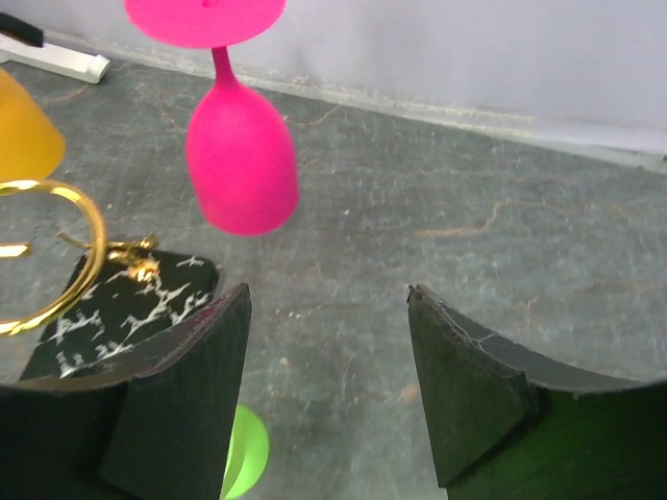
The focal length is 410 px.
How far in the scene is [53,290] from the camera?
0.412 metres

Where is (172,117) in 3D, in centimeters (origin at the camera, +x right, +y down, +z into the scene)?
(-20.6, -17.2, 51.9)

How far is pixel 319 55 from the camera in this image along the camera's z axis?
1.594 ft

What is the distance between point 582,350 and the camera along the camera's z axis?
0.392 metres

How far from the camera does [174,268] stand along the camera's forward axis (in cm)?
40.4

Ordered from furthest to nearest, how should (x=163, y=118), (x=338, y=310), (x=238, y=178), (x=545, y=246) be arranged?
(x=163, y=118)
(x=545, y=246)
(x=338, y=310)
(x=238, y=178)

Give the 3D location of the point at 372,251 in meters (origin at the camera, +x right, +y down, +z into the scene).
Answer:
(0.042, 0.000, 0.437)

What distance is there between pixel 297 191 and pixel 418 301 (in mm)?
214

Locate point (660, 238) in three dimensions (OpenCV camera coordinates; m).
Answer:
(0.366, -0.015, 0.450)

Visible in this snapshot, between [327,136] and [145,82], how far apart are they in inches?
10.42

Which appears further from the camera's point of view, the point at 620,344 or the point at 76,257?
the point at 76,257

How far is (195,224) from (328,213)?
0.148m

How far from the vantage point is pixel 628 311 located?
1.347 ft

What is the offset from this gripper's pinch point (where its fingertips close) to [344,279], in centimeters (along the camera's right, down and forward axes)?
(1.3, 1.3, 27.3)

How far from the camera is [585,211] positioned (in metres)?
0.465

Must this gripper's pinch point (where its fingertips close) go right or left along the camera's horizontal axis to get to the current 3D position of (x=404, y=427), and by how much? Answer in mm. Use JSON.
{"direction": "right", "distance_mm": 65}

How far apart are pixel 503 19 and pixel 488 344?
0.427 m

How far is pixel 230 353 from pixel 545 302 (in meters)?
0.386

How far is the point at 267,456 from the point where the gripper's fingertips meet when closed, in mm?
235

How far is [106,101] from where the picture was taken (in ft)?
1.739

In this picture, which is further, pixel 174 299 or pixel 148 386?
pixel 174 299

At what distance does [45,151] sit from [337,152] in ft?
0.970

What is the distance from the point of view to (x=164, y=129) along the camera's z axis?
0.509 metres

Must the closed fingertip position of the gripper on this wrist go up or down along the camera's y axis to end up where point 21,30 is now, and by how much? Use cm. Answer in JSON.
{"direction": "up", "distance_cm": 13.9}

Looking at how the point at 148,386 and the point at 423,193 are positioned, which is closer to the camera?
the point at 148,386

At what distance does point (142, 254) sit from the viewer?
410 mm

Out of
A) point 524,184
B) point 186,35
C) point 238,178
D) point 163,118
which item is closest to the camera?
point 186,35
